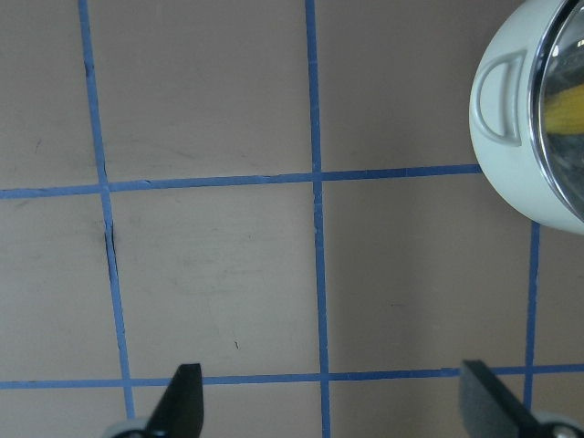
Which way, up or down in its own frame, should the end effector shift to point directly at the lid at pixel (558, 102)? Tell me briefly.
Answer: Go up.
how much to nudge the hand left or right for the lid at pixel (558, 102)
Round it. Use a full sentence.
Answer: The arm's lateral step to align the jaws with the lid at pixel (558, 102) is 9 in to the right.
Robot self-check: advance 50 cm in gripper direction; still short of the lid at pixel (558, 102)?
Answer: no
